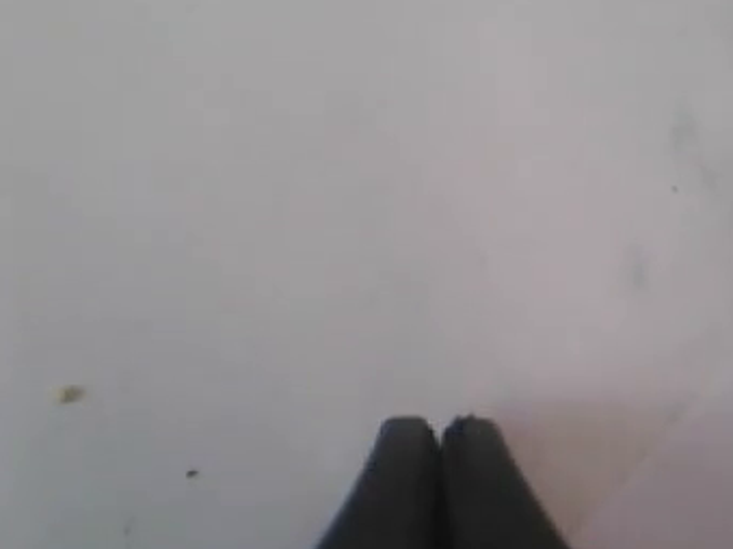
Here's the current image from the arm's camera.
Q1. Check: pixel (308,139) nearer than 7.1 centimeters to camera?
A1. No

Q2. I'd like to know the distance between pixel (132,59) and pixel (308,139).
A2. 2.4 centimeters

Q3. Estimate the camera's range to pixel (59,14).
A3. 13.3 centimeters

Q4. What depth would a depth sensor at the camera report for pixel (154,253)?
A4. 12.7 centimeters

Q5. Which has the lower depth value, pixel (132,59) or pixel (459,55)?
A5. Pixel (132,59)

